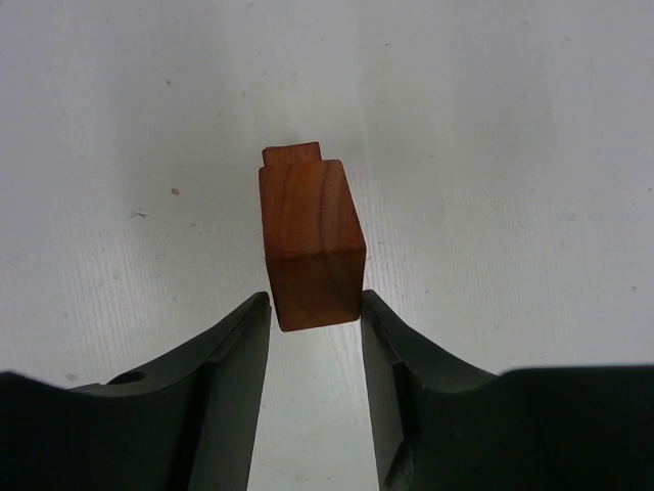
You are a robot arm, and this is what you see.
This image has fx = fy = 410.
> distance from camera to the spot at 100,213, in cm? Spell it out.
twenty-six centimetres
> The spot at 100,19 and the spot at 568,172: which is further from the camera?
the spot at 568,172
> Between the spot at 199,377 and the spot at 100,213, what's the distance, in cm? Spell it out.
twenty-three centimetres
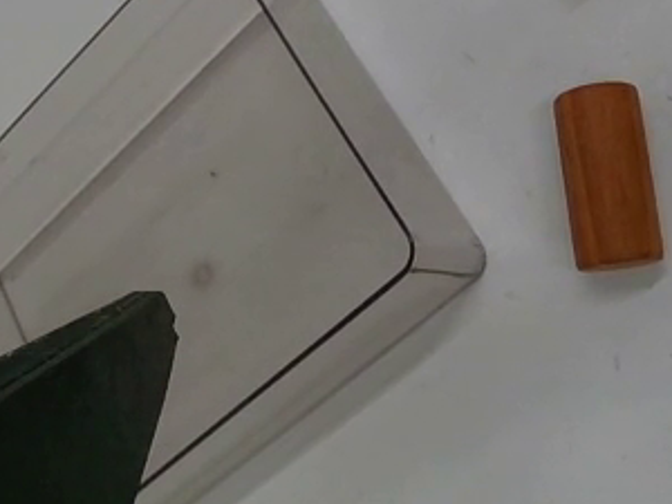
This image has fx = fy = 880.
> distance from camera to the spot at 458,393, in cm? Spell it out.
thirty-three centimetres
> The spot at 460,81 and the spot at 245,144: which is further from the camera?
the spot at 245,144
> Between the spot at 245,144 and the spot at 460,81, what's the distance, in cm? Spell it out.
ten centimetres
